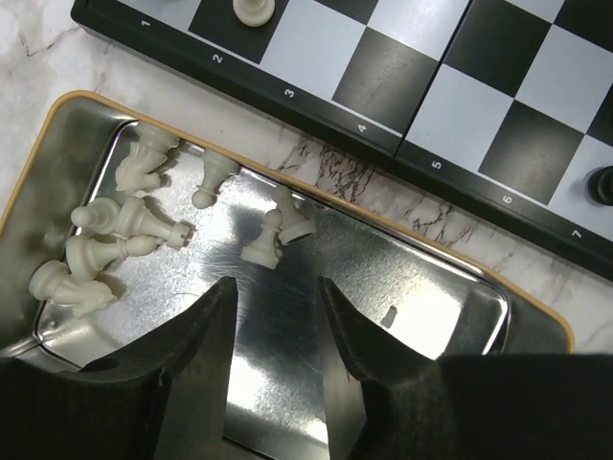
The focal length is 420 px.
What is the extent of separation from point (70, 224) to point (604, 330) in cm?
24.0

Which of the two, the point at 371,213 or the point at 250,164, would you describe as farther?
the point at 371,213

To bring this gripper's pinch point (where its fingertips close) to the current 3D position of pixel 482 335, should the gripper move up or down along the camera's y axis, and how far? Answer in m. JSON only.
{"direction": "down", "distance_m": 0.026}

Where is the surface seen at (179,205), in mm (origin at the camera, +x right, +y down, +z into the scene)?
(-56, -11, 181)

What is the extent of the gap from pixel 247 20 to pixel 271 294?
0.369ft

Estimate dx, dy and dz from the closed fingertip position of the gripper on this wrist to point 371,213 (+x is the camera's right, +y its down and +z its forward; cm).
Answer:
(3.9, -2.8, 3.1)

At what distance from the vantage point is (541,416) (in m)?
0.032

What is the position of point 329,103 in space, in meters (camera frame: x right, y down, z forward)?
(0.009, -0.050, 0.165)

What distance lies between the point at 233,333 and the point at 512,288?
0.380ft

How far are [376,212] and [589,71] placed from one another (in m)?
0.099

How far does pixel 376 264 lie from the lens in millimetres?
183

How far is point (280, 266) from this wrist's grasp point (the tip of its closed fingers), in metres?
0.036

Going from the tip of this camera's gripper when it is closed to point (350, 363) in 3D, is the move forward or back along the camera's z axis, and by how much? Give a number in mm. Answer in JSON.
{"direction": "back", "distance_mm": 75}

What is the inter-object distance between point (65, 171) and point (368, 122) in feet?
0.388

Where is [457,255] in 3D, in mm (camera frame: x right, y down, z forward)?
(66, 11, 183)

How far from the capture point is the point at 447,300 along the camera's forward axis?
184 millimetres

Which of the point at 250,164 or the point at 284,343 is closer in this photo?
the point at 250,164

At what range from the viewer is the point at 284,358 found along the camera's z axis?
186mm

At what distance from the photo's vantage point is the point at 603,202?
0.539 feet

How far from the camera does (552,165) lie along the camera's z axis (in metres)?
0.167

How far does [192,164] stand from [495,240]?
0.450 ft

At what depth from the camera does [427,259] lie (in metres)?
0.183

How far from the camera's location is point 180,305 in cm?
18.5

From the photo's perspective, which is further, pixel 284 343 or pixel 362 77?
pixel 284 343

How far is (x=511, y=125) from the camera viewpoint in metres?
0.166
